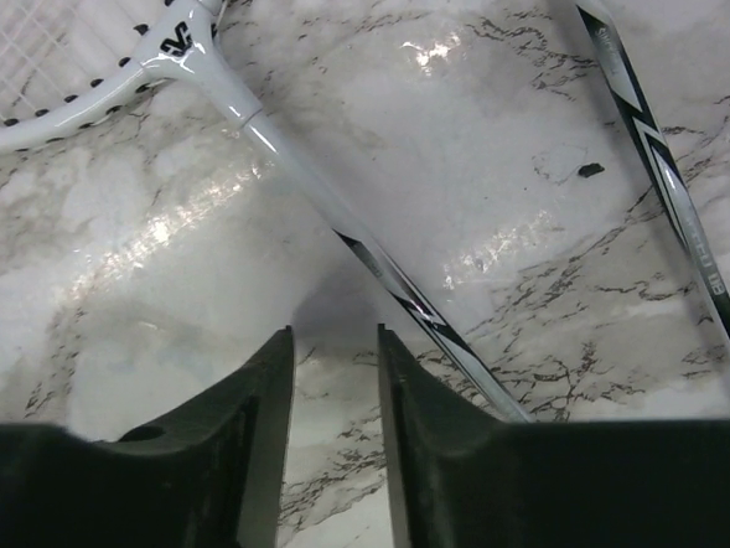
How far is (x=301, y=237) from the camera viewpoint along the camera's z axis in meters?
0.146

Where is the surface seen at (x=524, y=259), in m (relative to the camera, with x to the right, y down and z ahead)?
(0.049, -0.004, 0.151)

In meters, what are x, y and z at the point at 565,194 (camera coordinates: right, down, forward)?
(0.059, -0.024, 0.145)

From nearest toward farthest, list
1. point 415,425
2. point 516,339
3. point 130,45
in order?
point 415,425 < point 130,45 < point 516,339

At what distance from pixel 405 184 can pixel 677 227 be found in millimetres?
76

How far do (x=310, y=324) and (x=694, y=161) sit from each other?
125 mm

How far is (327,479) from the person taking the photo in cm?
17.3

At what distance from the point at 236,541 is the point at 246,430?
0.056ft

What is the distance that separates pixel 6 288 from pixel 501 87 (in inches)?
6.29

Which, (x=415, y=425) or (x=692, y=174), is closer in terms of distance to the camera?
(x=415, y=425)

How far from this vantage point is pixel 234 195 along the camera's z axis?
14.1 cm

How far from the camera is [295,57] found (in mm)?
131

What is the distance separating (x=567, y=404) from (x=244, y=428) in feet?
0.410

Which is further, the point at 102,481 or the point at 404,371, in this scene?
the point at 404,371

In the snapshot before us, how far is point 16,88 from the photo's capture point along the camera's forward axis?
13.0 centimetres

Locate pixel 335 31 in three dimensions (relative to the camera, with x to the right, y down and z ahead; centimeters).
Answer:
(-0.8, -6.5, 12.9)

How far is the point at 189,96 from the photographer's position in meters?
0.132

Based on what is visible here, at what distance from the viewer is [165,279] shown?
0.148m

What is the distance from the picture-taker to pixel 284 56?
131 mm

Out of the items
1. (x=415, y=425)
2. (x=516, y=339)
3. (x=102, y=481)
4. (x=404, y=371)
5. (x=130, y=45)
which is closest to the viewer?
(x=102, y=481)

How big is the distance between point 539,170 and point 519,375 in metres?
0.067

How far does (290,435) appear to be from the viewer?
167 mm

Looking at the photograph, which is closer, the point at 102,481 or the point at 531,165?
the point at 102,481
